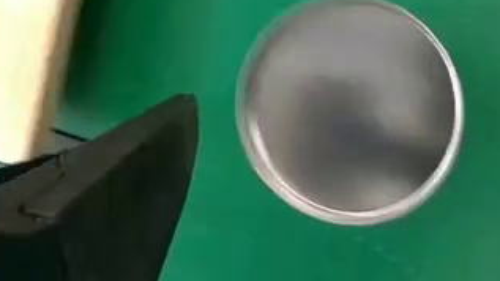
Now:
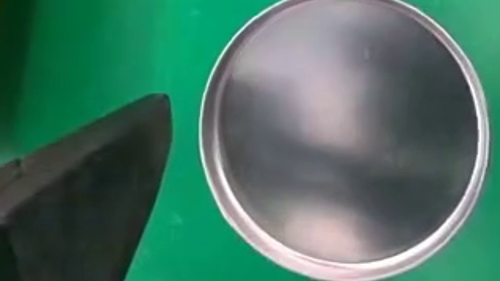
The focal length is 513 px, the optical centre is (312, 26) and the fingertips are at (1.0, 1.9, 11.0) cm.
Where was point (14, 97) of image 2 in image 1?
[89, 77]
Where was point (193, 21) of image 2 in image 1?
[240, 17]
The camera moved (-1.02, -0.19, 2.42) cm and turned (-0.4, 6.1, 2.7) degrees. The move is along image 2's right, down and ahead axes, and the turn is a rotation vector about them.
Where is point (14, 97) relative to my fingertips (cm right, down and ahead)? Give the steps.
In image 1: (89, 77)
Lens distortion: small, but the point shifts too little to triangulate reliably
Depth ≈ 24.5 cm
Right of the camera = (x - centre x) · depth / focal length = (14 - 312) · 24.5 / 513 = -14.2 cm
Down from the camera = (y - centre y) · depth / focal length = (97 - 26) · 24.5 / 513 = 3.4 cm
From the fingertips = (right, down, depth) - fingertips = (-14.2, 3.4, 24.5) - (1.0, 1.9, 11.0) = (-15.2, 1.5, 13.5) cm
Between the fingers? no
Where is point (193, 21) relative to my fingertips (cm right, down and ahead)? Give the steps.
In image 1: (240, 17)
Lens distortion: small, but the point shifts too little to triangulate reliably
Depth ≈ 23.2 cm
Right of the camera = (x - centre x) · depth / focal length = (193 - 312) · 23.2 / 513 = -5.4 cm
Down from the camera = (y - centre y) · depth / focal length = (21 - 26) · 23.2 / 513 = -0.2 cm
From the fingertips = (right, down, depth) - fingertips = (-5.4, -0.2, 23.2) - (1.0, 1.9, 11.0) = (-6.4, -2.1, 12.2) cm
Between the fingers? no
